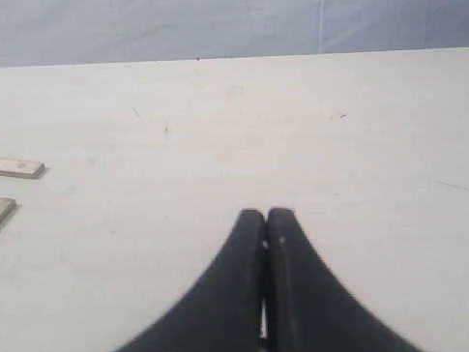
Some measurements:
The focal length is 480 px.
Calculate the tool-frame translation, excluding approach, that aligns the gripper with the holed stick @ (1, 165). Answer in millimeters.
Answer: 259 millimeters left; 136 millimeters down
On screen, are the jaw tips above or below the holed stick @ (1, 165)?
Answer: below
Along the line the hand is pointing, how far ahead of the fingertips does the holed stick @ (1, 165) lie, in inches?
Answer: 12.9 inches
